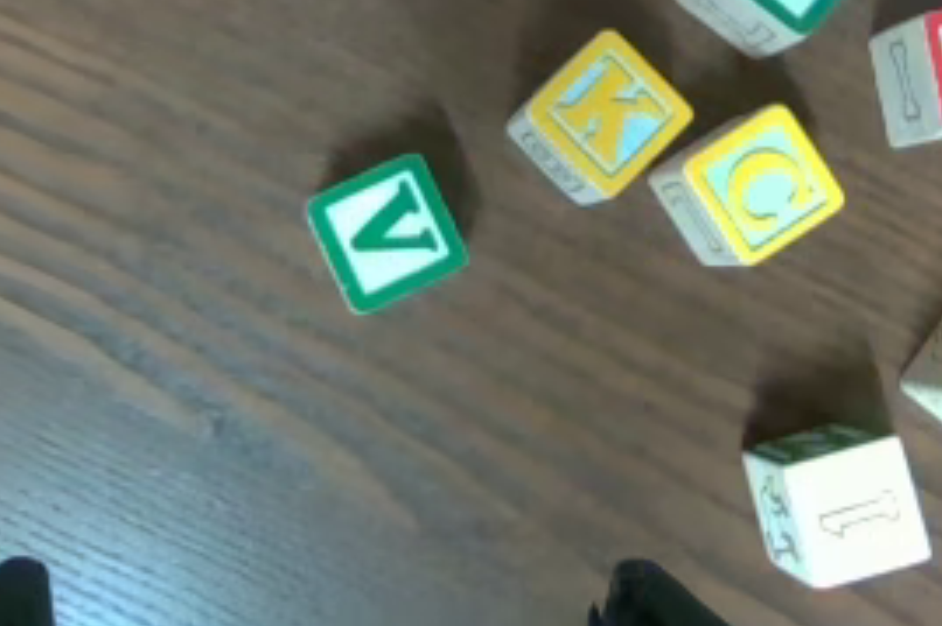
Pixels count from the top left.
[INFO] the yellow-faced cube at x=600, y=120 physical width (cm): 3
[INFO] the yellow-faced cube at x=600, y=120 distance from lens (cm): 27
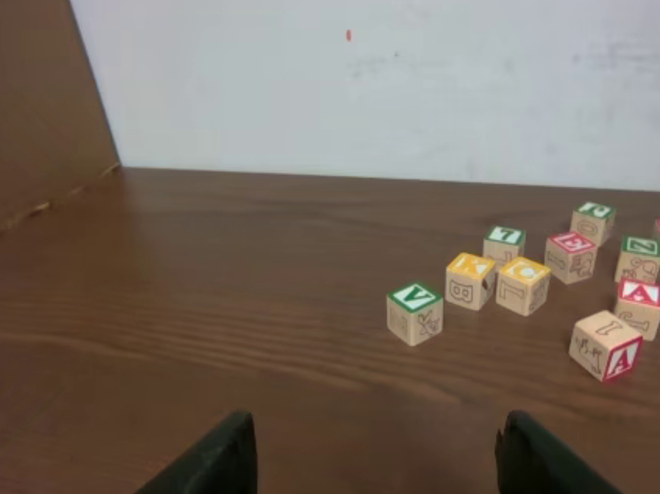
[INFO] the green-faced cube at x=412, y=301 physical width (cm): 4
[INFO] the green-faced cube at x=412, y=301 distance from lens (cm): 36
